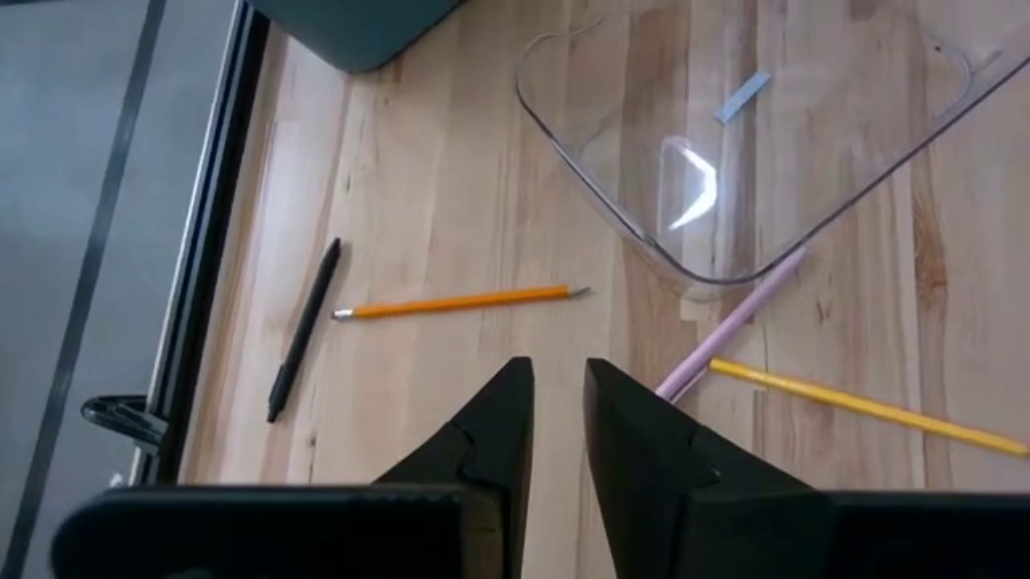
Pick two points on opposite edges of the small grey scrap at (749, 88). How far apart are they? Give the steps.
True span: about 4.6 cm
Endpoints: (718, 120), (766, 72)
Span in the image = sqrt((766 - 718)^2 + (120 - 72)^2) = 68 px
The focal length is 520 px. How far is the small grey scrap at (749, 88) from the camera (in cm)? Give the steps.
Distance = focal length * true span / span in the image = 520 * 4.6 / 68 = 35.2 cm
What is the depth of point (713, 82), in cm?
35.7
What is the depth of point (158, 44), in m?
1.82
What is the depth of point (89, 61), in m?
1.90
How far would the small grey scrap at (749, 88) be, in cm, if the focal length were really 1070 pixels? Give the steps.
Distance = focal length * true span / span in the image = 1070 * 4.6 / 68 = 72.4 cm
